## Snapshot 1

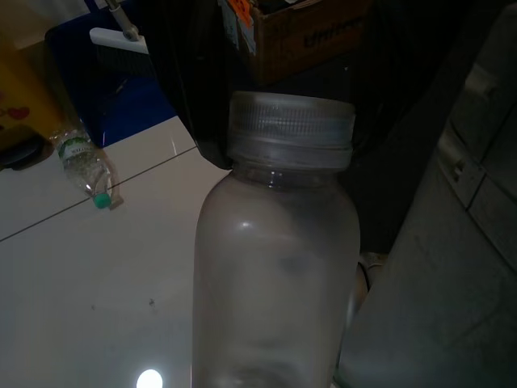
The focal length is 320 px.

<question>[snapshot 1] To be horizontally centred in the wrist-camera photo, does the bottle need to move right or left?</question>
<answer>right</answer>
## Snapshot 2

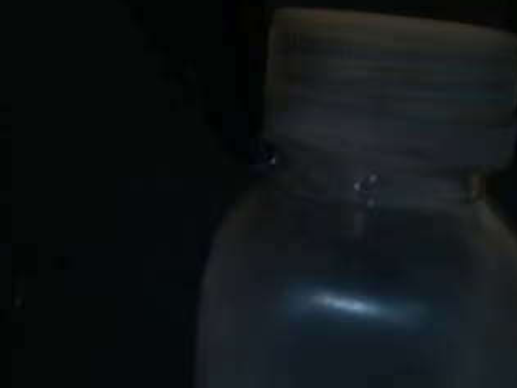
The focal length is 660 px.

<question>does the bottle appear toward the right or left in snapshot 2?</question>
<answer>right</answer>
